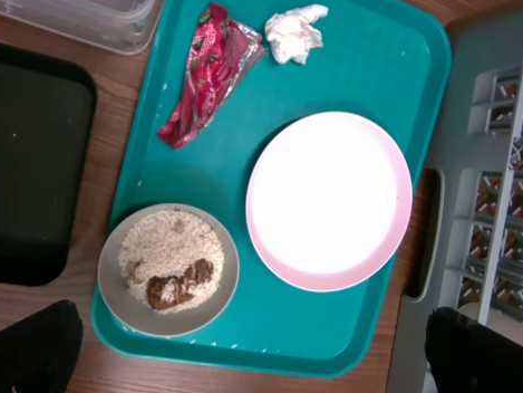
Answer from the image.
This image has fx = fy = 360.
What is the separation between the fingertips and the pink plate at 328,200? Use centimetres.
around 30.5 centimetres
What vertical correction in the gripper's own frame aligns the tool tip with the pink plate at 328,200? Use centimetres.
10.6 centimetres down
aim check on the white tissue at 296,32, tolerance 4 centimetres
no
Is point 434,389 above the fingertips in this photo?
no
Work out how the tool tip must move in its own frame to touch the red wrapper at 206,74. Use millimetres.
44 millimetres left, 24 millimetres up and 272 millimetres forward
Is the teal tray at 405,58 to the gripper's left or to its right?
right
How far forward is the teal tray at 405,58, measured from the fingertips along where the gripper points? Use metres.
around 0.351 metres
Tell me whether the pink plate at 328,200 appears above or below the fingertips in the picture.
above
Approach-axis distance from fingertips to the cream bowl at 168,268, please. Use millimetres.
around 201 millimetres
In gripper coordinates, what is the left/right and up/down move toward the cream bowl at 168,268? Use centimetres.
8.0 centimetres left and 13.9 centimetres down
